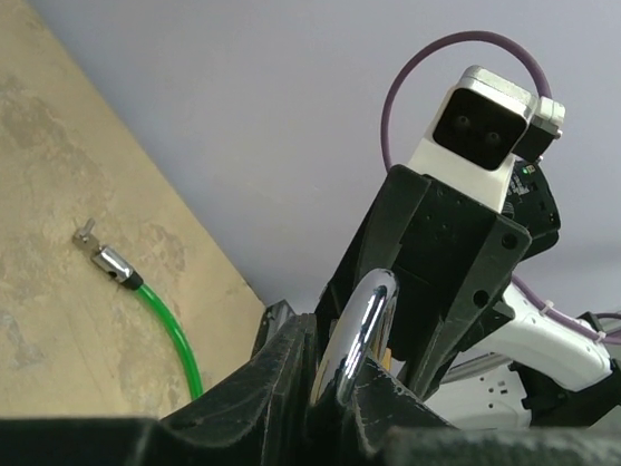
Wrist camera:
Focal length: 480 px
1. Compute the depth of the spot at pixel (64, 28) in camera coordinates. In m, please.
Roughly 0.686 m from the viewpoint.
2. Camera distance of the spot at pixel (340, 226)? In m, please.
About 0.782 m from the camera.
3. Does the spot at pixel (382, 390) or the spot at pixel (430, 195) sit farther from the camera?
It would be the spot at pixel (430, 195).
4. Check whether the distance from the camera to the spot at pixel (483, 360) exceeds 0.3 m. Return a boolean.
True
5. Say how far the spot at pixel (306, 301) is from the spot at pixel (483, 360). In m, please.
Approximately 0.371 m.
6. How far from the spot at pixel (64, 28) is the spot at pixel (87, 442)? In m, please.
It's about 0.783 m.
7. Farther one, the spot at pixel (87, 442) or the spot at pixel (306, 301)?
The spot at pixel (306, 301) is deeper.
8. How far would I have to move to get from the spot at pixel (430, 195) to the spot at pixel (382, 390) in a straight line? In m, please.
approx 0.176 m
